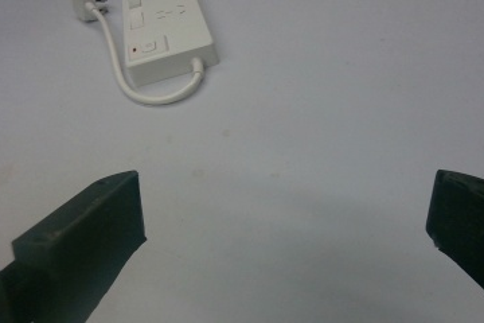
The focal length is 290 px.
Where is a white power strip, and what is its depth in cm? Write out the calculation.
Pixel: (168, 38)
Opposite edges: (126, 44), (206, 24)
Span in pixels = sqrt((206 - 126)^2 + (44 - 24)^2) = 82 px
True span: about 8.2 cm
Depth = focal length * true span / span in pixels = 290 * 8.2 / 82 = 29.0 cm
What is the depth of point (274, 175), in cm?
21.2
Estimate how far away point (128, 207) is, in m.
0.082
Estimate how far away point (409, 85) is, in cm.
25.0
